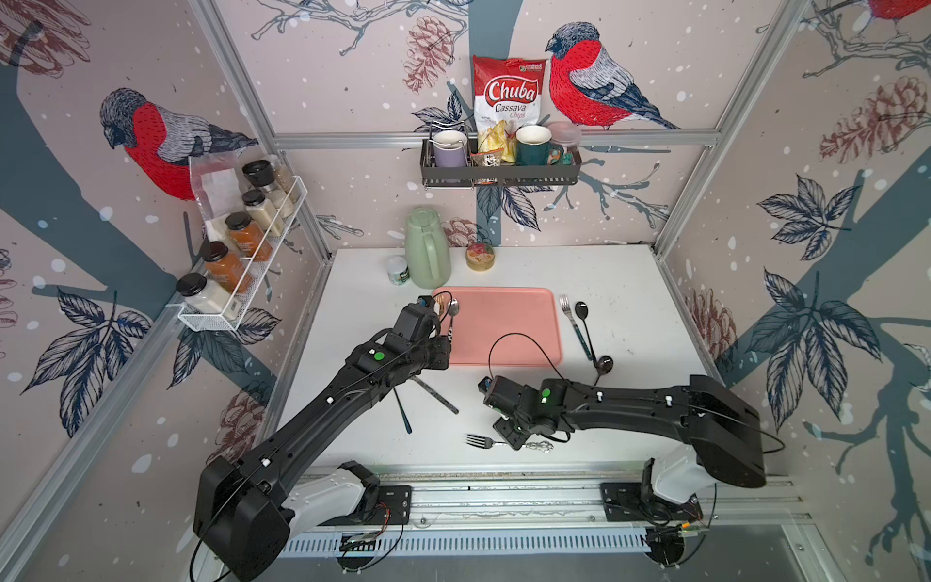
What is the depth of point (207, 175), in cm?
68.4
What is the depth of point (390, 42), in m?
0.81
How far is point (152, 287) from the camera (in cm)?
61.3
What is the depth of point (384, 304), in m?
1.10
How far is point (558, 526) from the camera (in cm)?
72.5
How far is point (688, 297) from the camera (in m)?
1.14
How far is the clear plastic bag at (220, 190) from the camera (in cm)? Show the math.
Physical size ≈ 14.7 cm
Edges: (215, 153), (225, 226)
Size in the image = √((225 - 215)² + (226 - 153)²) = 74 px
Focal length ≈ 350 px
Distance = focal length · physical size / size in the image = 350 · 14.7 / 74 = 69.5 cm
